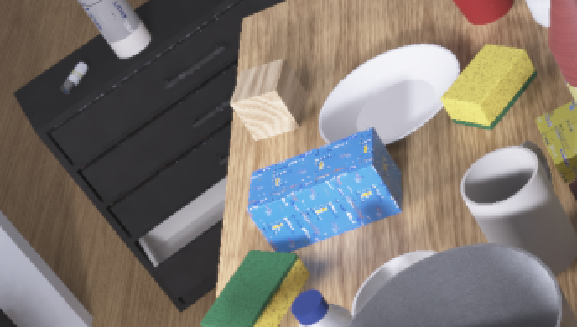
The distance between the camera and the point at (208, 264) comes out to 2.9 m.
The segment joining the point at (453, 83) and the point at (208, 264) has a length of 1.4 m.
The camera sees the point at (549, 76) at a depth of 1.5 m.
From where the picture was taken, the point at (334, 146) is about 1.5 m away.
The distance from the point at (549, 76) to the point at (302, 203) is 0.3 m.
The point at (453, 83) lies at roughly 1.5 m from the camera.
